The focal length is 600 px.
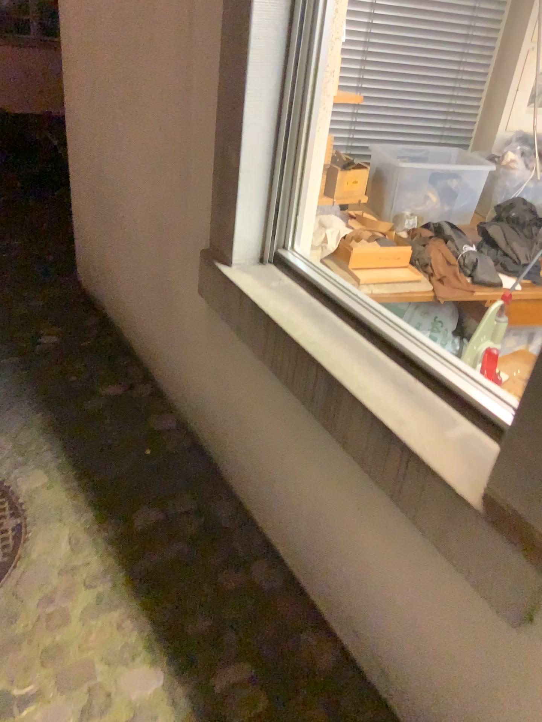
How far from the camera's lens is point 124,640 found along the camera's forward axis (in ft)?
4.51

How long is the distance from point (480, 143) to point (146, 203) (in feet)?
6.83

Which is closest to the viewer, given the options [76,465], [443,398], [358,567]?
[443,398]

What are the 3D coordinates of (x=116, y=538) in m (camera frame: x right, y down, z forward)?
(-0.43, 0.51, 1.65)

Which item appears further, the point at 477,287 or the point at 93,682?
the point at 477,287

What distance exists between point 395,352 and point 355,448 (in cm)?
24

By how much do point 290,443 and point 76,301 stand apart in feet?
6.70

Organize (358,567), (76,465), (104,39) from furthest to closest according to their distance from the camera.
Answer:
(104,39)
(76,465)
(358,567)

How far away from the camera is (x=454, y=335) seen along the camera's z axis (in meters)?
2.76

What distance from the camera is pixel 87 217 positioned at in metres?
2.82

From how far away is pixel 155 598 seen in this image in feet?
4.86

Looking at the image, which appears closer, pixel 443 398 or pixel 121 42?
pixel 443 398

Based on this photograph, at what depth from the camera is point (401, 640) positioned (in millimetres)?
1173

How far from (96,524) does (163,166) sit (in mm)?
1114

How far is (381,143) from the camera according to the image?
10.6 ft

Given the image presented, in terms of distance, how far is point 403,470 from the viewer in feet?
3.36

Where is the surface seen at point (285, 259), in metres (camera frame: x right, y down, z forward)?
(0.04, -0.25, 1.61)

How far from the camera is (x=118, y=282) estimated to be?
2.62 m

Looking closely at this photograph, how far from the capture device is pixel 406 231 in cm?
256

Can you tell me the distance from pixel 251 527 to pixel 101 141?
1.73m

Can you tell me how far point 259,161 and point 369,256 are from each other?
0.85 metres

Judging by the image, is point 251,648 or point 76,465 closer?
point 251,648

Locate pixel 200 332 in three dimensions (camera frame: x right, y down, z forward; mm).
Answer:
(-215, -63, 1847)
